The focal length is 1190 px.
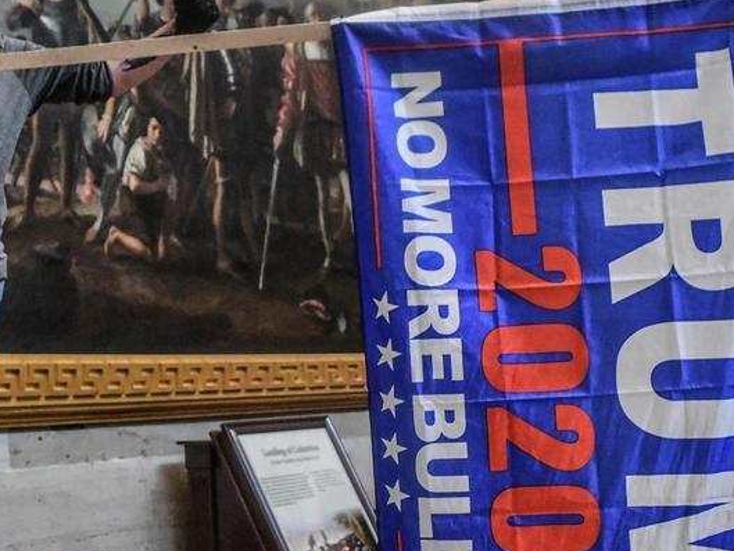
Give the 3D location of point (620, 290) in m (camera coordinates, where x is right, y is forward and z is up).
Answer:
(0.55, 2.63, -0.03)

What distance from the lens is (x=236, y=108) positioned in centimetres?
611

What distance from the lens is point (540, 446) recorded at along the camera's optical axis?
2.60 meters

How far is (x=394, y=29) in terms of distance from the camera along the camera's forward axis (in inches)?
107

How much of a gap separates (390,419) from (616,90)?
882 mm

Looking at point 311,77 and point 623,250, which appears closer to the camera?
point 623,250

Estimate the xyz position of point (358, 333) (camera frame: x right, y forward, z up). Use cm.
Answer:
(-5, 657, -32)

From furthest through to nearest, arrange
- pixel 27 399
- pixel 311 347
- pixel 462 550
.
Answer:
pixel 311 347 → pixel 27 399 → pixel 462 550

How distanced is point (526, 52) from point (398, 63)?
0.28 meters

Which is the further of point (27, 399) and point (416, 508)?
point (27, 399)

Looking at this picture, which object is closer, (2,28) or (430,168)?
(430,168)

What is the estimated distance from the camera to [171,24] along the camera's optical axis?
9.15 feet

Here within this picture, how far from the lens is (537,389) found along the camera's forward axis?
2613 mm

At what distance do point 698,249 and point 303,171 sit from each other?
3917 mm

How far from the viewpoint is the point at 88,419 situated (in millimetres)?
5177

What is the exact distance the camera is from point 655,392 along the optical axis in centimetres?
261

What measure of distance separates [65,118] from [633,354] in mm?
3405

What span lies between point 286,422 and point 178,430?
0.53 meters

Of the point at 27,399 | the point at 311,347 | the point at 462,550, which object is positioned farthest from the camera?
the point at 311,347

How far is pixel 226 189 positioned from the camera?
5.99 m

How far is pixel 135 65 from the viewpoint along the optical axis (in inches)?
122

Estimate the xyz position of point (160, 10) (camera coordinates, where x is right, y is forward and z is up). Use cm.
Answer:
(-103, 586, 132)

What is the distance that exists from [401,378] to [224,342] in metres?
3.30
